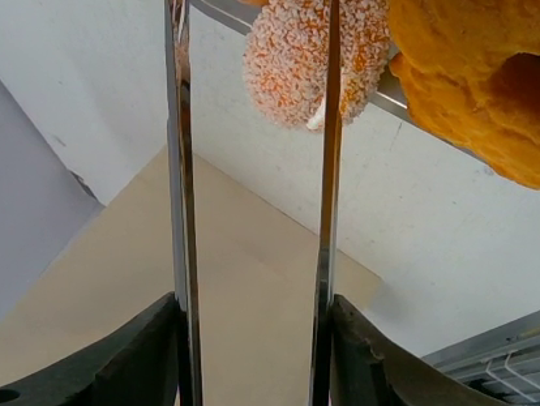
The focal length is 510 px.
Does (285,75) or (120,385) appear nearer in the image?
(120,385)

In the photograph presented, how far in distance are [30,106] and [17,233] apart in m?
0.303

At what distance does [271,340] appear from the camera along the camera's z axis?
48.9 cm

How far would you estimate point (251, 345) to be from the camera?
1.589 ft

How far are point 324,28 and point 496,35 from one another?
0.231 ft

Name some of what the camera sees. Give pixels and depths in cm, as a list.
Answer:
- pinkish bun (309,35): 21.0 cm

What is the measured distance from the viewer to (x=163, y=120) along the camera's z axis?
0.515 metres

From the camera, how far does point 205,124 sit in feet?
1.528

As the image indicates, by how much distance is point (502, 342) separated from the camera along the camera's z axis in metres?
0.471

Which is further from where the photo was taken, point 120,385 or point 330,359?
point 330,359

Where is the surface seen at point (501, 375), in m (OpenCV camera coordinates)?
(0.255, 0.189, 0.542)

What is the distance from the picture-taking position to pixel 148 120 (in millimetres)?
539

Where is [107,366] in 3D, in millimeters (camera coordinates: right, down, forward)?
(-28, 28, 87)

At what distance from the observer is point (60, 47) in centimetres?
51.4

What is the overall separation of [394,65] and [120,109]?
1.316ft

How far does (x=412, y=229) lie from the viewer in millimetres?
394

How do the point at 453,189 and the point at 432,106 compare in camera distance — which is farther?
the point at 453,189

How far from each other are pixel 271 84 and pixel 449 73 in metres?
0.079
